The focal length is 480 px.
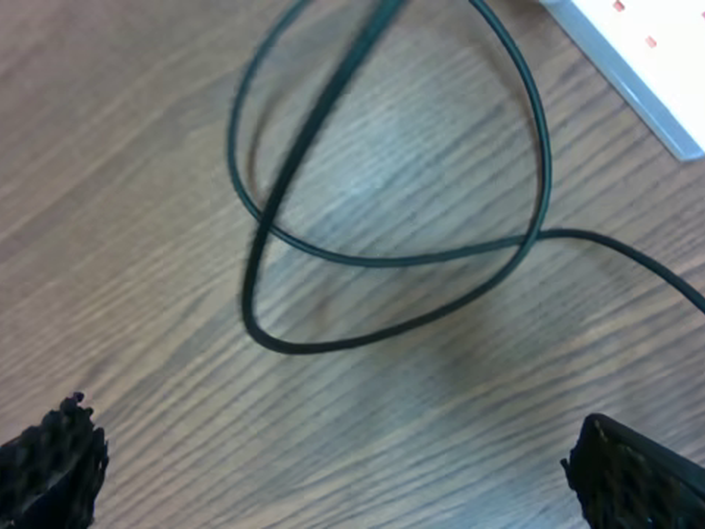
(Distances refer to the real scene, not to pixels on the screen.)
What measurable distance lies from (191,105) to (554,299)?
225mm

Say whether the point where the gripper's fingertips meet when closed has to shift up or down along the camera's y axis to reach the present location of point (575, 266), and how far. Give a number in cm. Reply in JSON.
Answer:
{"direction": "up", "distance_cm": 3.3}

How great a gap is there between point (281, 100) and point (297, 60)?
0.077ft

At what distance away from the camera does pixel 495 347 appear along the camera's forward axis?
253 millimetres

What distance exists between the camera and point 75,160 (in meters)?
0.277

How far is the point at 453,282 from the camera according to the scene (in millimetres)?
255

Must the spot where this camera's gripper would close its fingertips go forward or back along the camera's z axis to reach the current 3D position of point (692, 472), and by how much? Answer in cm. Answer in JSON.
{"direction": "back", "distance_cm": 2.5}

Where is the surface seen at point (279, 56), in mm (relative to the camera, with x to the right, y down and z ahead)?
(-40, -115, 262)

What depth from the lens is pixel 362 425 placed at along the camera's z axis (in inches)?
10.31

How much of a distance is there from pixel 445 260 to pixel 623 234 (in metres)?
0.091

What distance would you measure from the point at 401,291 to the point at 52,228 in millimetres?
209

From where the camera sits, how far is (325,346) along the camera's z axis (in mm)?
263

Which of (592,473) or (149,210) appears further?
(149,210)

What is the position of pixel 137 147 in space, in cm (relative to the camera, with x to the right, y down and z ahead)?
(-12.4, -6.7, 27.2)

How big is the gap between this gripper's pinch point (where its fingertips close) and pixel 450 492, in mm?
193

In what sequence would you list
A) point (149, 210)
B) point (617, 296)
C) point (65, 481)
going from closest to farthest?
point (65, 481) < point (617, 296) < point (149, 210)

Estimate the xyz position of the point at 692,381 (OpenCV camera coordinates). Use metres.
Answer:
(0.173, 0.060, 0.243)

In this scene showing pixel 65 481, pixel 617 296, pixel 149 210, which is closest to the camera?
pixel 65 481

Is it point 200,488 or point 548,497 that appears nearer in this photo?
point 548,497

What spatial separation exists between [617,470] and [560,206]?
7.40 inches

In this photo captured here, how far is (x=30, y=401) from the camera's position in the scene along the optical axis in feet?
0.929

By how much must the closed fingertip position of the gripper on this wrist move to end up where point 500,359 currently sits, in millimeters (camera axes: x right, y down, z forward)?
(79, 16, 158)

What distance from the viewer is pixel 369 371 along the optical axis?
261mm

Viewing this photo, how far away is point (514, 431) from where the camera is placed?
0.253m

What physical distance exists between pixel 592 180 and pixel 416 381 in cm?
14.0

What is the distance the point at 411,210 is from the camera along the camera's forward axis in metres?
0.256

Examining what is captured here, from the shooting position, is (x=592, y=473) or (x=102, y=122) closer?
(x=592, y=473)
